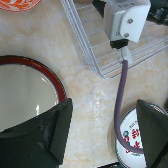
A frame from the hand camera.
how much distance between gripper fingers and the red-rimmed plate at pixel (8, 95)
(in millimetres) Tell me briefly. From the fingertips, the distance to the red-rimmed plate at pixel (8, 95) comes to 243 millimetres.
